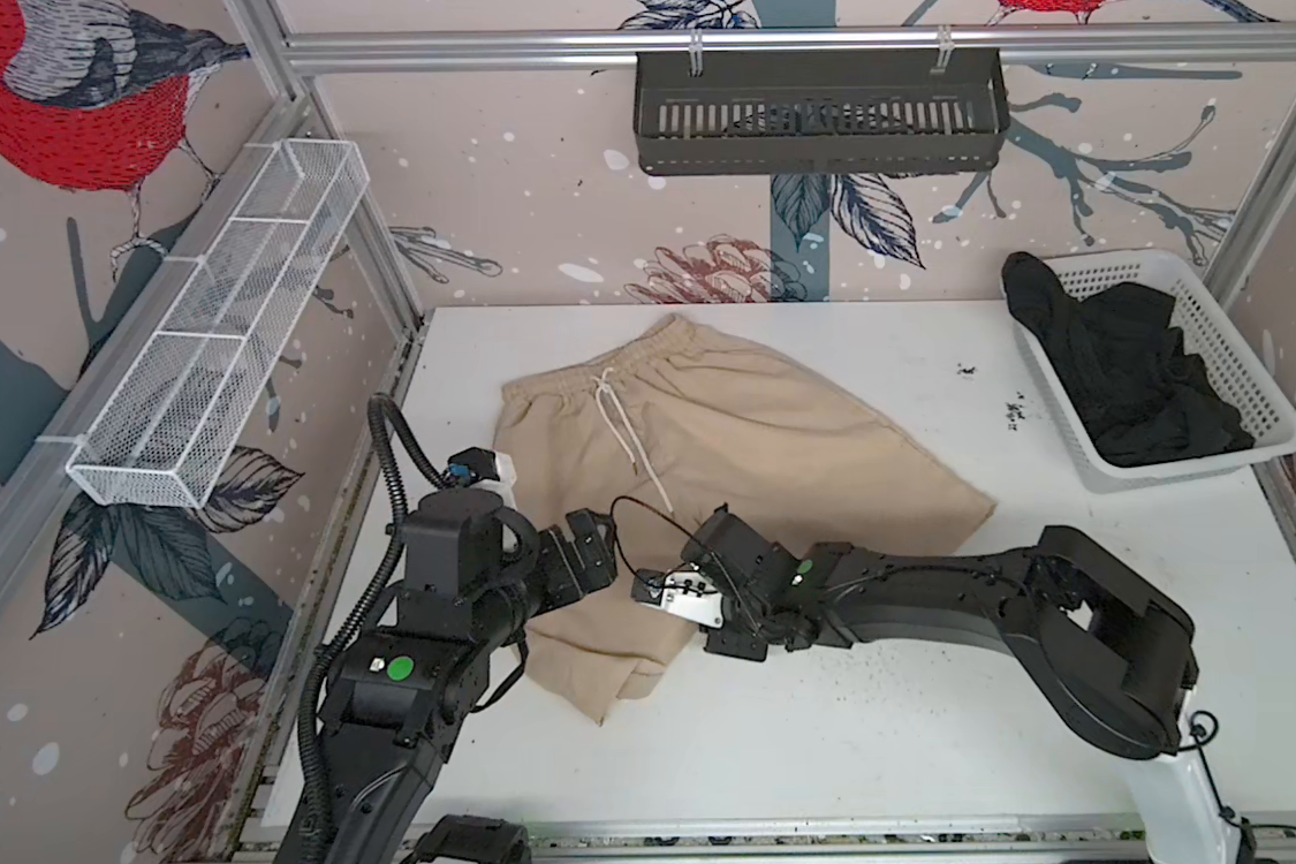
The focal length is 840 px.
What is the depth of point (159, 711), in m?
0.774
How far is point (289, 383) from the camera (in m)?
0.989
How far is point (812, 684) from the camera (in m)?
0.879
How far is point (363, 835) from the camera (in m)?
0.458
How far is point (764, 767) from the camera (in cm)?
82.9
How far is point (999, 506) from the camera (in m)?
1.012
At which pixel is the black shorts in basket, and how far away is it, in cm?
(1120, 353), 110.0 cm
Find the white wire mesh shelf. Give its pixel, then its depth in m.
(234, 280), 0.827 m
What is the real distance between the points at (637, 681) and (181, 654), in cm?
44.2
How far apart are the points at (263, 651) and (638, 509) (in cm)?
53.4
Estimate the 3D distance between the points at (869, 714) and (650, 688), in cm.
22.8
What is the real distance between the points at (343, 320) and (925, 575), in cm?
88.0
